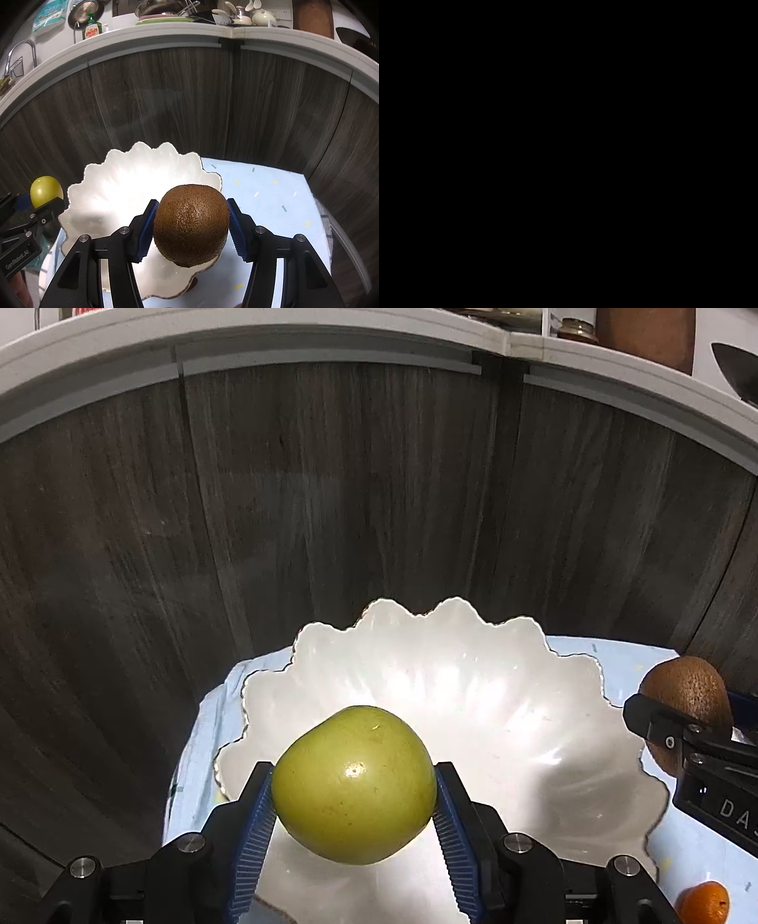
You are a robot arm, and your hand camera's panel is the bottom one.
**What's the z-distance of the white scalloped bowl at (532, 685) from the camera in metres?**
0.292 meters.

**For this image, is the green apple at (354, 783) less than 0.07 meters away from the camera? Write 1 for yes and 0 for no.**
0

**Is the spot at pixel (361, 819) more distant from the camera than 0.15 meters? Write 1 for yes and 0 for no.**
0

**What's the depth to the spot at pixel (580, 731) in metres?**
0.258 meters.

